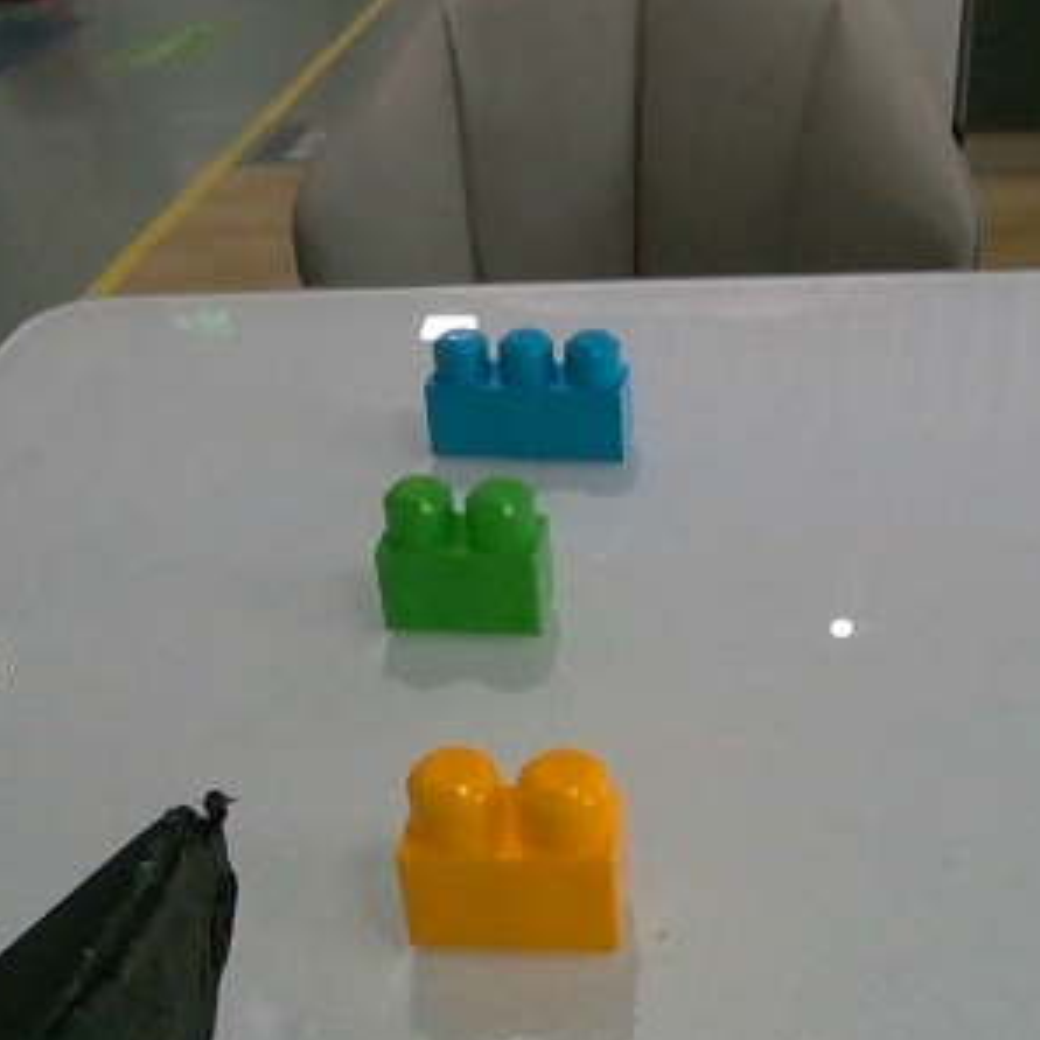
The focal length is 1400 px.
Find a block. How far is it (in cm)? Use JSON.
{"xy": [505, 870], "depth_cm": 40.3}
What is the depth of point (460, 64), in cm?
100.8
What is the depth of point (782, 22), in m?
0.986
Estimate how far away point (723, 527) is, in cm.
63.0
